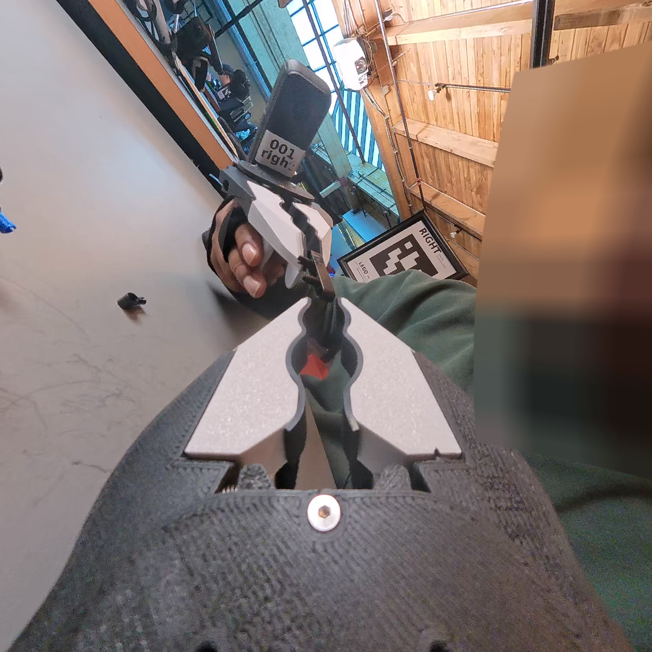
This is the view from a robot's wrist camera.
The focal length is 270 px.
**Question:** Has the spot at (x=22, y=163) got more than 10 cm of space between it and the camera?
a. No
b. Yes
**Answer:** b

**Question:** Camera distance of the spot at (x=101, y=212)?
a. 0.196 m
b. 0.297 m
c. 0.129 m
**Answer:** a

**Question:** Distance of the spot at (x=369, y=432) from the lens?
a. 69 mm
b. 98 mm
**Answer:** a

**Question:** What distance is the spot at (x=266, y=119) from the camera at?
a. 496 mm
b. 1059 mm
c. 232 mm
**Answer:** c

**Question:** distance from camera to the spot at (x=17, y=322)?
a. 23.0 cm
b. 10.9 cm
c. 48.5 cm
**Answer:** b

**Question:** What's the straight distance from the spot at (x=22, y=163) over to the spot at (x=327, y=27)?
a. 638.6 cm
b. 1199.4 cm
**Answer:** a

